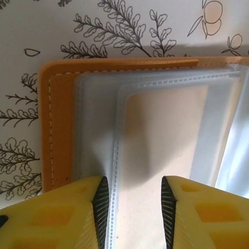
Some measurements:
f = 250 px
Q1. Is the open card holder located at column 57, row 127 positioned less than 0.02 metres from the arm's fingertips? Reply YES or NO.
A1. NO

